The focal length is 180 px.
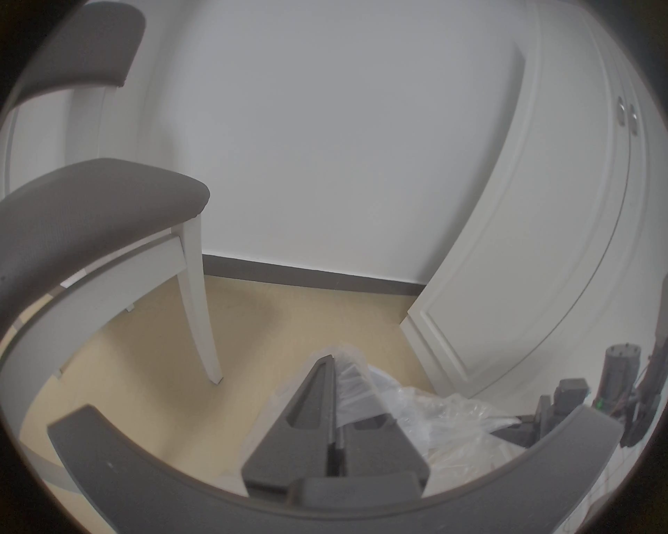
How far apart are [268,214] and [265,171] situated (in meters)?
0.14

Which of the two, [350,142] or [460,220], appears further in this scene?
[460,220]

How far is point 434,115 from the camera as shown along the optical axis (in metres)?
0.46

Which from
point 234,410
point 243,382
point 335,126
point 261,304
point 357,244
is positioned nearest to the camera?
point 234,410

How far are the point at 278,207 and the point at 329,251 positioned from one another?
253 mm

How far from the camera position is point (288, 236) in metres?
0.62

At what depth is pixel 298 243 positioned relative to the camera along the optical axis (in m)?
0.64

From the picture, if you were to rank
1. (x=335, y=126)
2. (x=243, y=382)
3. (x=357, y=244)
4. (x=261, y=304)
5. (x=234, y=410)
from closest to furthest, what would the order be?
1. (x=234, y=410)
2. (x=243, y=382)
3. (x=335, y=126)
4. (x=261, y=304)
5. (x=357, y=244)

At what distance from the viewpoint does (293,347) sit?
1.678ft

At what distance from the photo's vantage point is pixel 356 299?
80.8 centimetres

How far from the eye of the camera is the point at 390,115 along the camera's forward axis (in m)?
0.45

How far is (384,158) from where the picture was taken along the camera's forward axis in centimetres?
52.8

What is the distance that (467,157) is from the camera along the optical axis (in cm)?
57.0

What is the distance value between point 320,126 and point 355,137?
0.368 feet

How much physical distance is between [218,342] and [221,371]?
88 mm

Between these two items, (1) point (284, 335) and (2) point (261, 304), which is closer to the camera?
(1) point (284, 335)

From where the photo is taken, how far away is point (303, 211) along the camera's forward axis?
57.9 centimetres

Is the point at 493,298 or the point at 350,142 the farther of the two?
the point at 350,142

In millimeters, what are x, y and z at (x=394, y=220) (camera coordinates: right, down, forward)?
(243, -187, 681)

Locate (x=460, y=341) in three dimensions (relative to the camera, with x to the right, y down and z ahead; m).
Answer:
(0.400, 0.231, 0.467)

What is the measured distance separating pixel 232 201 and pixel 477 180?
40.11 inches

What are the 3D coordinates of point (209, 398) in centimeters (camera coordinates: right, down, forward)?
(-28.2, 30.1, 30.3)

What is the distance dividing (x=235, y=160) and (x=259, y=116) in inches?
5.45
